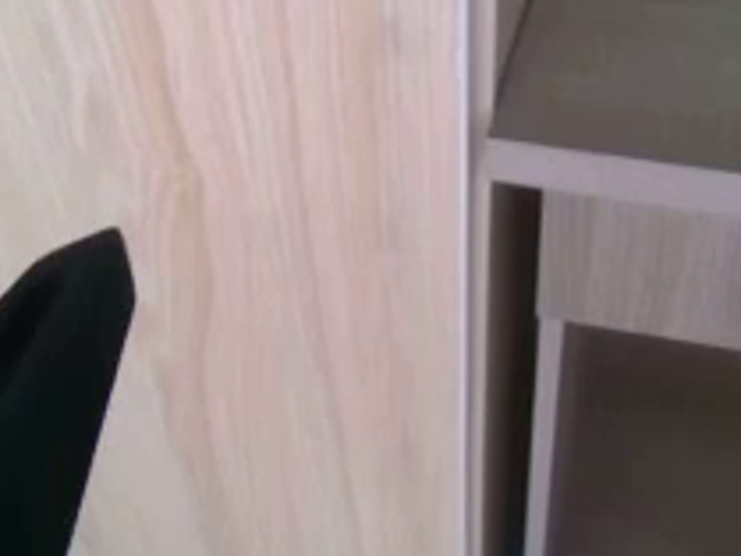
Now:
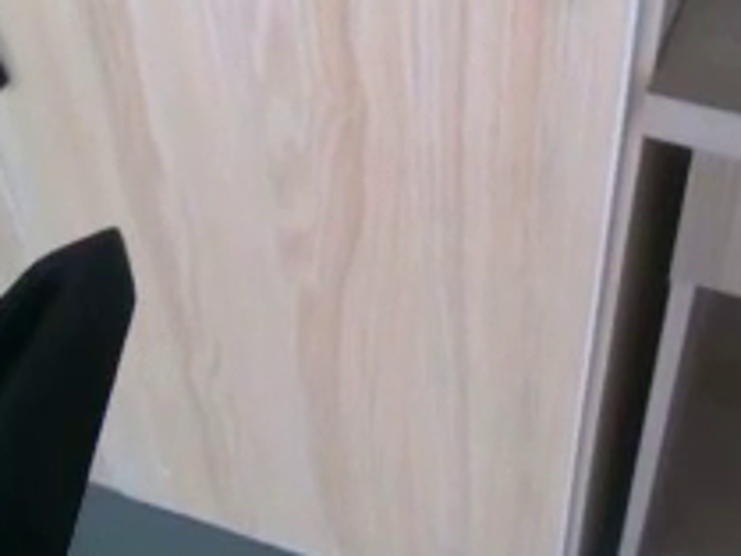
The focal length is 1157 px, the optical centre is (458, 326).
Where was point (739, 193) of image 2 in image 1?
[593, 229]
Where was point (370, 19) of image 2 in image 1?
[191, 85]
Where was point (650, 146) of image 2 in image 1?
[498, 190]
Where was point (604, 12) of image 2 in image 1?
[433, 60]
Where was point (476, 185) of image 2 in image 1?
[326, 243]
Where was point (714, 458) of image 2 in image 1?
[609, 472]
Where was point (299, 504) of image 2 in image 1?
out of view
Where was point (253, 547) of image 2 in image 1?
out of view
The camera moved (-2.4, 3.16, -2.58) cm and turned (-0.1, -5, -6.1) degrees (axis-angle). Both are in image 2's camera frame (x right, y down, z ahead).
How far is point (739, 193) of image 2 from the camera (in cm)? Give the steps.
Same point in image 1: (593, 229)
Lens distortion: small
Without the rotation = (593, 229) rotated by (0.1, 5, 6.1) degrees = (706, 246)
Shift in y = 246 - 193 = 53 px
Pixels from centre = 246 - 326 = -80 px
Depth = (focal length * move down - pixels from centre * move ahead) / shift = (1157 * 3.16 - (-80) * (-2.58)) / 53 = (3656.12 - 206.4) / 53 = 3449.72 / 53 = 65.1 cm
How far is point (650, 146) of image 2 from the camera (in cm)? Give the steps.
Same point in image 1: (498, 190)
Lens distortion: small
Without the rotation = (498, 190) rotated by (0.1, 5, 6.1) degrees = (614, 197)
Shift in y = 197 - 146 = 51 px
Pixels from centre = 197 - 326 = -129 px
Depth = (focal length * move down - pixels from centre * move ahead) / shift = (1157 * 3.16 - (-129) * (-2.58)) / 51 = (3656.12 - 332.82) / 51 = 3323.3 / 51 = 65.2 cm
